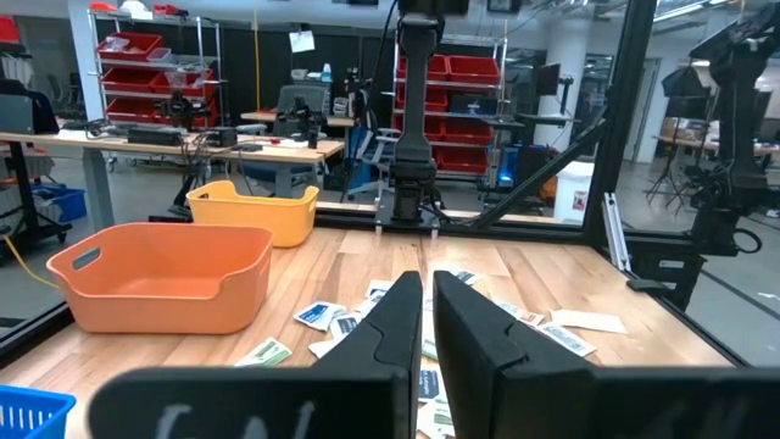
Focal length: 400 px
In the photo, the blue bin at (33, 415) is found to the left of the gripper.
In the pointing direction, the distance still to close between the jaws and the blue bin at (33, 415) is 0.10 m.
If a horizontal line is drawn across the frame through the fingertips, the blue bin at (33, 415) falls below it.
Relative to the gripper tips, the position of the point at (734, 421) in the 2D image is lower.
